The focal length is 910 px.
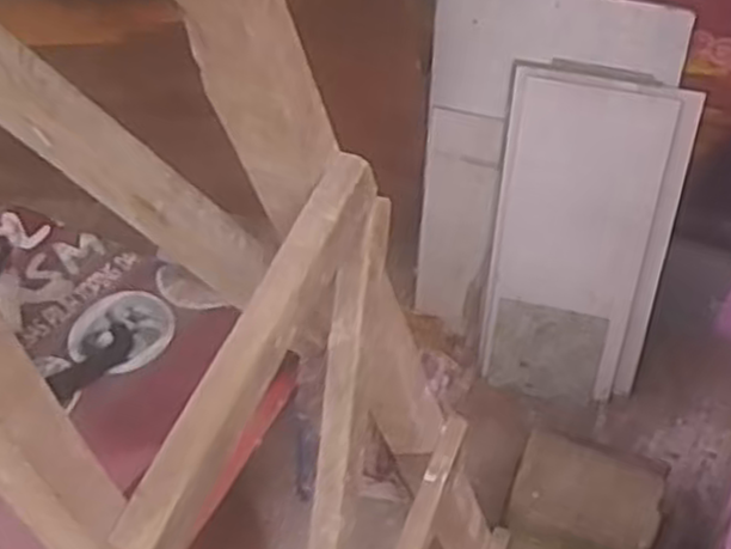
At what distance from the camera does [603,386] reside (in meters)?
1.734

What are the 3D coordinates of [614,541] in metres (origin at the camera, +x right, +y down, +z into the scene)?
(0.397, 0.425, 1.412)

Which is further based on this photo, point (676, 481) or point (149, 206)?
point (676, 481)

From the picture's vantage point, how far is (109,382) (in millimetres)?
1108

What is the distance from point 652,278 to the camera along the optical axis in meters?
1.587

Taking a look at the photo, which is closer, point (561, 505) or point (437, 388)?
point (437, 388)

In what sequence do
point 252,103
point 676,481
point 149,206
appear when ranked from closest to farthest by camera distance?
point 252,103
point 149,206
point 676,481

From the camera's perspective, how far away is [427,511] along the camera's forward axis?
1.030 metres

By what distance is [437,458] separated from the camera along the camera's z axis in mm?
1072

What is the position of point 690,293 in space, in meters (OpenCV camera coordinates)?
(0.632, 0.037, 1.729)

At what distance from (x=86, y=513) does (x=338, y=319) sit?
0.298 metres

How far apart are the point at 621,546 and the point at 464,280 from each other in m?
0.609

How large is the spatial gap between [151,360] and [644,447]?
3.212 ft

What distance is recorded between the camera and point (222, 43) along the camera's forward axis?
2.063 ft

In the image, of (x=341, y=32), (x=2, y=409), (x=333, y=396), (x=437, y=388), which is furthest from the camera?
(x=341, y=32)

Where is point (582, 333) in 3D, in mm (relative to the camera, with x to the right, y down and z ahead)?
(405, 109, 1669)

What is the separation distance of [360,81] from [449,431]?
63.1 centimetres

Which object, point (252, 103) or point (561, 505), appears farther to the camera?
point (561, 505)

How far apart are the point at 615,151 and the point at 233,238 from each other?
0.777 meters

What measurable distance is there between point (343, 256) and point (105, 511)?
0.279 m

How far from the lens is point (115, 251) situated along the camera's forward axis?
1291 mm

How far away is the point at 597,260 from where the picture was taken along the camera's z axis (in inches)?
62.09

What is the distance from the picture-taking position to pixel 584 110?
147.7cm
